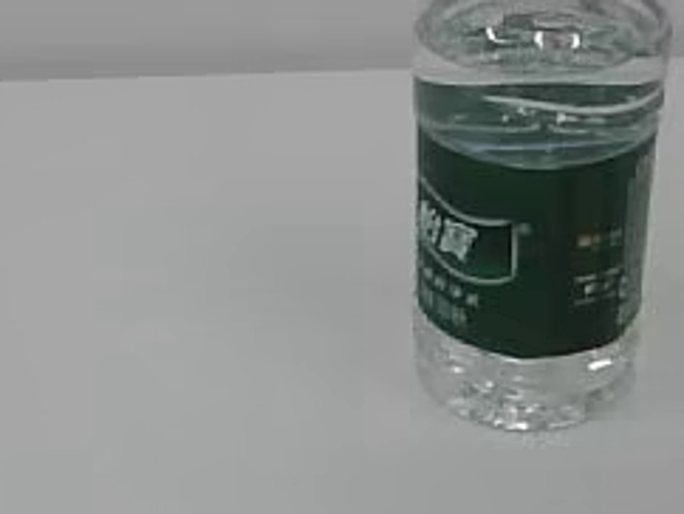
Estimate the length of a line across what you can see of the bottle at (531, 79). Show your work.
Actual size ≈ 5.6 cm
Edges: (416, 79), (662, 79)
Apparent size = 662 - 416 = 246 px
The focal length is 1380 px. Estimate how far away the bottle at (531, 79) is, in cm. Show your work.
Depth = focal length × actual size / apparent size = 1380 × 5.6 / 246 = 31.4 cm
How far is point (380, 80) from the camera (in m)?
0.550
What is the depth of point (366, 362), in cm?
39.4
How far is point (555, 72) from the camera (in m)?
0.310
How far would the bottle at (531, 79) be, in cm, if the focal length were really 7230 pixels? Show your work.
Depth = focal length × actual size / apparent size = 7230 × 5.6 / 246 = 164.6 cm
